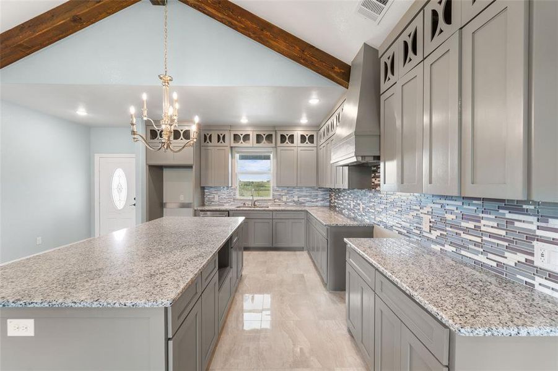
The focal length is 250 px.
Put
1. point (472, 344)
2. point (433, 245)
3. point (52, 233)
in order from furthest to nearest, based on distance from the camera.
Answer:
point (52, 233), point (433, 245), point (472, 344)

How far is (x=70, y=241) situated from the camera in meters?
5.40

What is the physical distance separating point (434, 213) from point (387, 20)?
1.65m

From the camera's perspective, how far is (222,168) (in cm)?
552

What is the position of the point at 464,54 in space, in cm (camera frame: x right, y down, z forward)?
(94, -67, 129)

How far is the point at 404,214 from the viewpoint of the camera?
96.0 inches

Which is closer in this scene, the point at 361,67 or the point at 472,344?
the point at 472,344

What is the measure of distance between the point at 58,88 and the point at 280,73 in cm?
302

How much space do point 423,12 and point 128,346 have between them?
2.58 m

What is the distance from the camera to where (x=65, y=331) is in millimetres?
1159

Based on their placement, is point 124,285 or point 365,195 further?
point 365,195

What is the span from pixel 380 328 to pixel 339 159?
1842 millimetres

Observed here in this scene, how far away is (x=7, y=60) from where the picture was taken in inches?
125

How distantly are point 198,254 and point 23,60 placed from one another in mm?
3726

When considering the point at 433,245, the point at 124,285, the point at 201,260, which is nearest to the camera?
the point at 124,285

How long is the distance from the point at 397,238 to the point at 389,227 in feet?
1.02

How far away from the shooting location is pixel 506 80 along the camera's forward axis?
3.41ft

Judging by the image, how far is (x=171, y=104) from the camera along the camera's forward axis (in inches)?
156

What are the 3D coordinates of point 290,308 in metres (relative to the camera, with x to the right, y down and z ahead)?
(0.13, 1.40, 2.87)

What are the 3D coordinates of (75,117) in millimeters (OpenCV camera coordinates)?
(-4041, -1345, 5008)

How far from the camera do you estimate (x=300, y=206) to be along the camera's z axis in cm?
575

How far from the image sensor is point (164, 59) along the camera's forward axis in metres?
3.29

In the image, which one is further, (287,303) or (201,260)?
(287,303)
